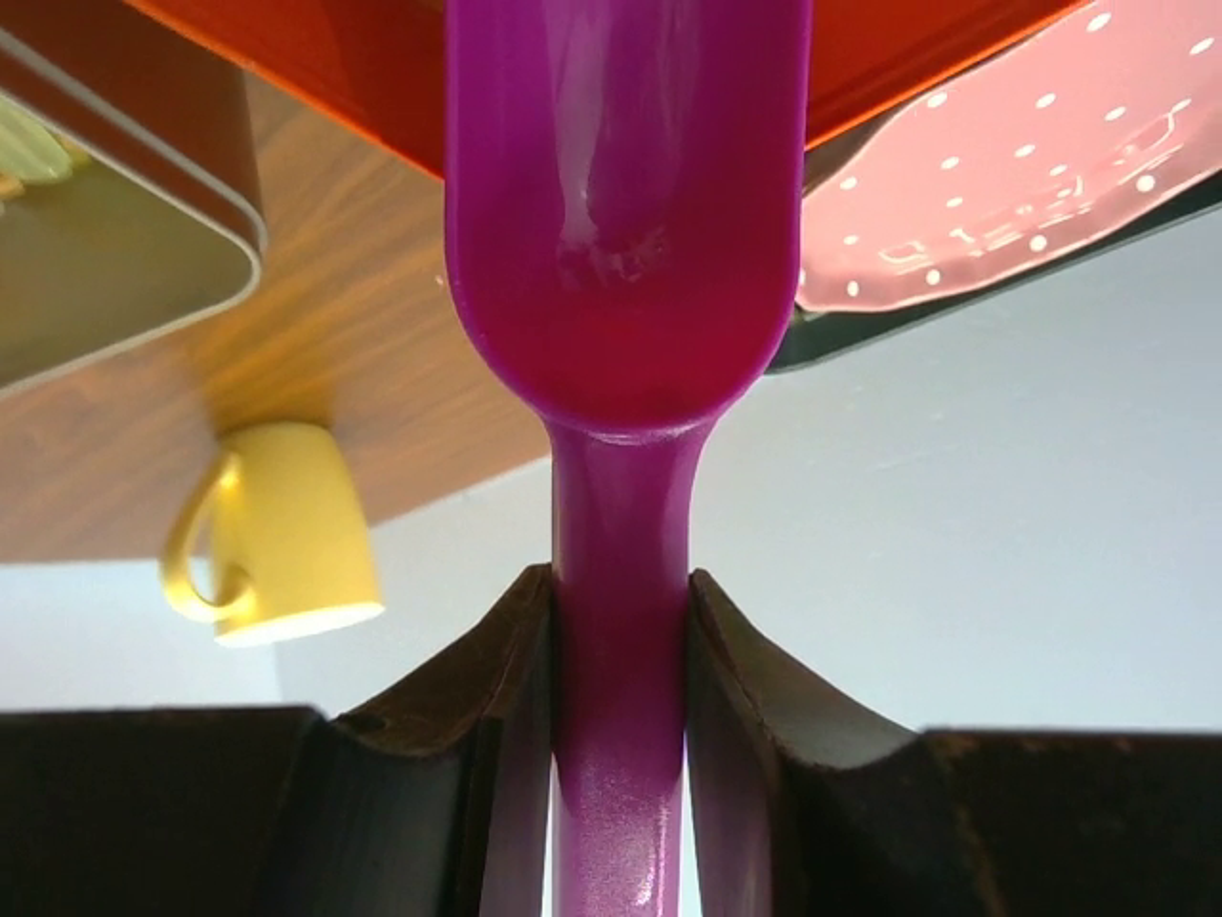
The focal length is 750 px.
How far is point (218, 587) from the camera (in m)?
0.347
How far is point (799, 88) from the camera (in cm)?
10.0
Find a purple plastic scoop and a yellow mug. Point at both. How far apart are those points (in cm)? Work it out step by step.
Purple plastic scoop: at (625, 132), depth ≈ 9.9 cm
Yellow mug: at (277, 497), depth ≈ 36.9 cm
Offset across the image ≈ 18.1 cm
Depth offset = 36.9 - 9.9 = 27.0 cm
Straight-line distance = √(offset across the image² + depth offset²) = √(18.1² + 27.0²) = 32.5 cm
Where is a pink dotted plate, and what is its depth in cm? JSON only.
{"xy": [1028, 157], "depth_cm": 28.4}
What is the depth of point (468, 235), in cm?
10.0
